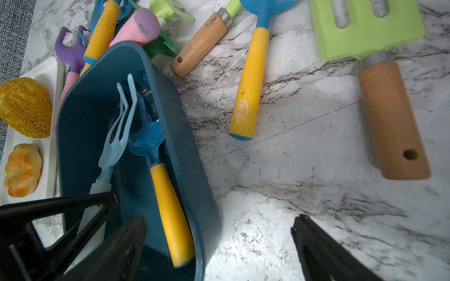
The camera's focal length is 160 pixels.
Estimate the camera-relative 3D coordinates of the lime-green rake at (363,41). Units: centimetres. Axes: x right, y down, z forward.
(12.5, -7.6, 13.5)
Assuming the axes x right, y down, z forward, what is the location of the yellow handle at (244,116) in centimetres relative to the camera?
(2.4, -1.8, 14.9)
